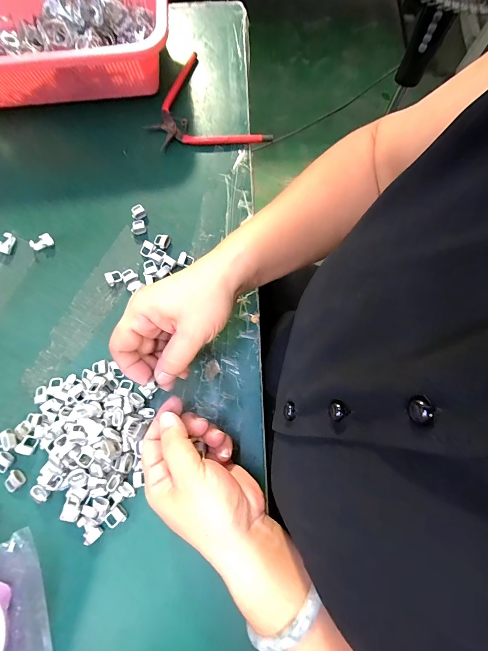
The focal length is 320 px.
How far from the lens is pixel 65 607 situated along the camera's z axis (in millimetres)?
264

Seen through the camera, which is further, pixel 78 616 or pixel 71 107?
pixel 71 107

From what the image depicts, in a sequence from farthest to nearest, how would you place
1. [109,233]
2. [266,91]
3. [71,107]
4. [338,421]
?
[266,91]
[71,107]
[109,233]
[338,421]

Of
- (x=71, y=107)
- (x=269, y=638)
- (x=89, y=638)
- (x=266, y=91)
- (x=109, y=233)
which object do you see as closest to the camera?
(x=269, y=638)

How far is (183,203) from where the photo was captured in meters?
0.361

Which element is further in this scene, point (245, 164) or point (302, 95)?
point (302, 95)

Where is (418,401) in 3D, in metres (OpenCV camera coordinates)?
(0.073, 0.032, 0.131)

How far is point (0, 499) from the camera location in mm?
287

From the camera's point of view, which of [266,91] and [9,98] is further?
[266,91]

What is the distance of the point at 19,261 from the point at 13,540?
27.0 cm

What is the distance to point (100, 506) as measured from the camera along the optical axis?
27.6 centimetres

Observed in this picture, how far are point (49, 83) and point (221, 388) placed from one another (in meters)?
0.391

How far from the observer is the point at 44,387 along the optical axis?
0.306m

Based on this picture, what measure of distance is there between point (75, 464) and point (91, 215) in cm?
26.4

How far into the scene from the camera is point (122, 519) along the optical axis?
27.8cm

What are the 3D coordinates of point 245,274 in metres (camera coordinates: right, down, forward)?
(0.001, -0.040, 0.253)

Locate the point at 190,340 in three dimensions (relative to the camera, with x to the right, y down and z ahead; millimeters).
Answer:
(-40, 11, 236)

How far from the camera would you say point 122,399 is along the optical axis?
0.292 meters

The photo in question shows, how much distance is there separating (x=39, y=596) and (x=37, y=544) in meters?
0.039

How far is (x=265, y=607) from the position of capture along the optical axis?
7.95 inches

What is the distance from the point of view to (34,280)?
1.111 ft

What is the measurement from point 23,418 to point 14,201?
247 millimetres

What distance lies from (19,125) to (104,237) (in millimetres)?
193
